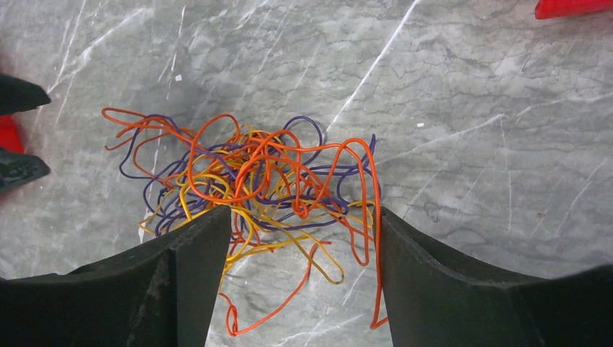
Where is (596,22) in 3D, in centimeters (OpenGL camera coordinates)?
(15.6, 8.2, -17.0)

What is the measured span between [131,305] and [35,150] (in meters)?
0.375

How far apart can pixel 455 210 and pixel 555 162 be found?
0.060 m

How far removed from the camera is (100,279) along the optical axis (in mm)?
60

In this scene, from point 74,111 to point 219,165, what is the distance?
202 millimetres

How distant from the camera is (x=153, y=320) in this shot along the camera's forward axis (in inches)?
3.02

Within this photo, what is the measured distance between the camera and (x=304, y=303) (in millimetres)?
228

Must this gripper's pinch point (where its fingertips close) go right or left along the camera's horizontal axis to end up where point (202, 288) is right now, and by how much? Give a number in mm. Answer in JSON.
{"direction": "left", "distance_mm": 33}

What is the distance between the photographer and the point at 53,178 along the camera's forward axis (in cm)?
32.4

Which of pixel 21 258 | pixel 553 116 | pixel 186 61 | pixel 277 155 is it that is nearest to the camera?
pixel 553 116

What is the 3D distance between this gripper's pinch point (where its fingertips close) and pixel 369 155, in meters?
0.067

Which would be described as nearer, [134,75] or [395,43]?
[395,43]

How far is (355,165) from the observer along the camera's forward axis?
8.48 inches

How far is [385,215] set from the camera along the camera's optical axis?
0.126 metres

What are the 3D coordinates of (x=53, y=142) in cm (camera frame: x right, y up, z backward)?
(-27.0, 3.1, -32.4)

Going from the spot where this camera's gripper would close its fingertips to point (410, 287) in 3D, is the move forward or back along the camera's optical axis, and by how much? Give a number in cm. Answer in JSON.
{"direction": "back", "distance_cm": 6.0}

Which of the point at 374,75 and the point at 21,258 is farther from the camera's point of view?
the point at 21,258

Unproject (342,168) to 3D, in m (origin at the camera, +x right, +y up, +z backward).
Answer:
(0.021, 0.003, -0.218)

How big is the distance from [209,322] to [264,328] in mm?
137

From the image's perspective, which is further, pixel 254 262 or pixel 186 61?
pixel 186 61

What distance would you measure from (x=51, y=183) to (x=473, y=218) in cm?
39.6

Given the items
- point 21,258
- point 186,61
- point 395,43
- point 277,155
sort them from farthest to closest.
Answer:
point 21,258, point 186,61, point 277,155, point 395,43

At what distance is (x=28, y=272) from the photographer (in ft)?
1.108

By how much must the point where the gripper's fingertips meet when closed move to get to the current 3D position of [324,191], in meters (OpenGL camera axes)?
(0.014, 0.005, -0.062)

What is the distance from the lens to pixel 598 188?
0.170 meters

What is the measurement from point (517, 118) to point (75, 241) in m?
0.395

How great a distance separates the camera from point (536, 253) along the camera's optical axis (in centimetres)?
17.9
